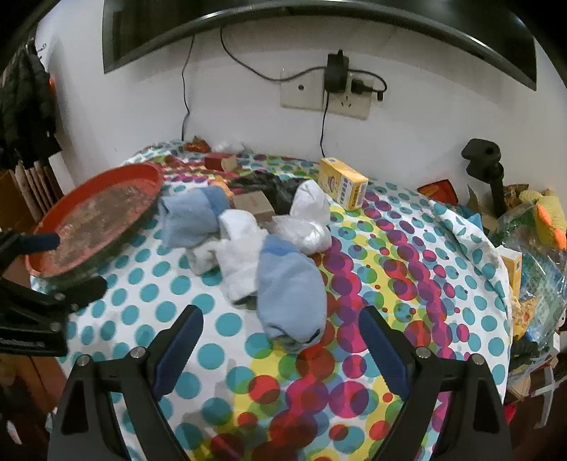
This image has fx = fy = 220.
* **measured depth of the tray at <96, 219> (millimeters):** 300
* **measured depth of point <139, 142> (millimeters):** 577
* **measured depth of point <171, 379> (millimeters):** 66
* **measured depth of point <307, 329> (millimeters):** 139
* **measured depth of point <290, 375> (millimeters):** 153
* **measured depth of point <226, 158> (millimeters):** 381
